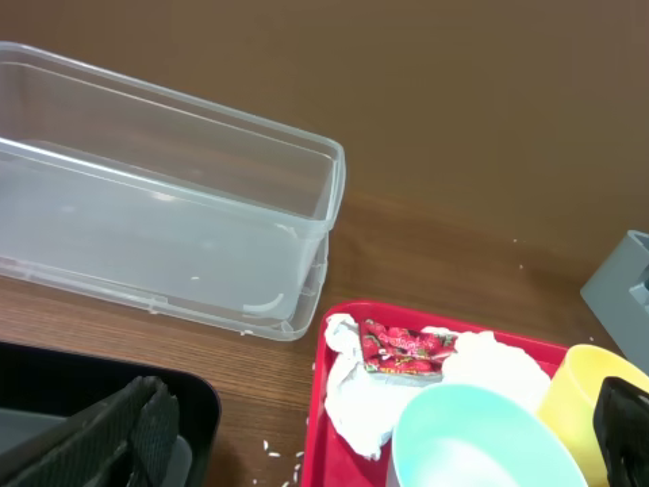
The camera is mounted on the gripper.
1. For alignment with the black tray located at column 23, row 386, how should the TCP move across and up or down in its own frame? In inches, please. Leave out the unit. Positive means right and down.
[-7.4, +3.7]
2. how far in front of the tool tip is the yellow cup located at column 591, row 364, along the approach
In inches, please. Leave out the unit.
6.9
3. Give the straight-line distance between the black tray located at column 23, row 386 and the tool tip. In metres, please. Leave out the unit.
0.231
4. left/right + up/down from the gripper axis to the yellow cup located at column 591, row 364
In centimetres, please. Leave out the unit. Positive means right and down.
[+14.9, +14.4]
